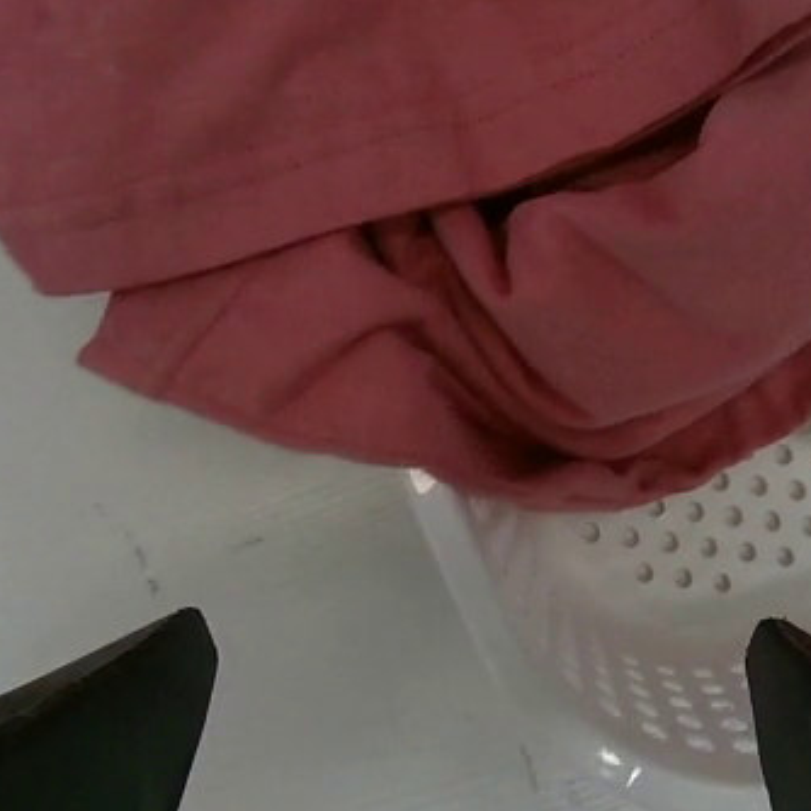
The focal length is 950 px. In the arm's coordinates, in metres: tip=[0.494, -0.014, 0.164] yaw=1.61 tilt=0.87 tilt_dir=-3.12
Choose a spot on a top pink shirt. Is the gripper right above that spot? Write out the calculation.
Top pink shirt: at (469, 231)
Going straight down, the gripper lands at: (481, 609)
Offset right in the picture ~ -0.003 m
Offset up in the picture ~ 0.080 m
Picture right, in the arm's axes = (cos(yaw), sin(yaw)) = (cos(1.61), sin(1.61)) = (-0.039, 0.999)
Picture up, in the arm's axes = (-sin(yaw), cos(yaw)) = (-0.999, -0.039)
Move = offset right * picture right + offset up * picture up = -0.003 * (-0.039, 0.999) + 0.080 * (-0.999, -0.039) = (-0.080, -0.006) m
New position = tip + move = (0.494, -0.014) + (-0.080, -0.006) = (0.414, -0.020) m
Length of the move = sqrt((-0.080)**2 + (-0.006)**2) = 0.080 m
Lined up (within 0.02 m)? 0.080 >= 0.02, so no
